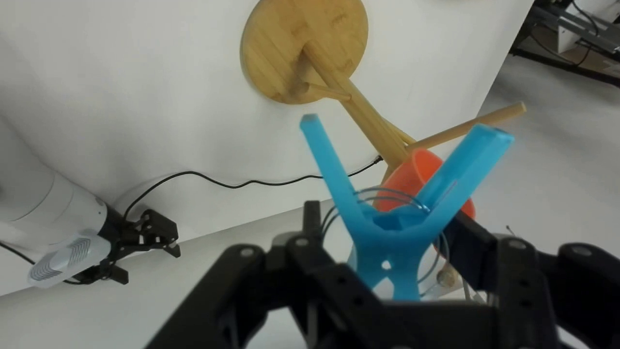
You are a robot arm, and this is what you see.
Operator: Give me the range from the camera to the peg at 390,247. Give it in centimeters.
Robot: approx. 14.2cm
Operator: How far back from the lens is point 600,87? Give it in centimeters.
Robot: approx. 120.1cm
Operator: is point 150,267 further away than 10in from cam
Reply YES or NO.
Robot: YES
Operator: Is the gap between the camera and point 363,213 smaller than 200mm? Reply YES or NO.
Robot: YES
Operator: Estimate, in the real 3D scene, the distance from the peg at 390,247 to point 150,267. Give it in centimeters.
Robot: approx. 56.0cm
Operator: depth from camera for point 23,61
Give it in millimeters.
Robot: approx. 333mm
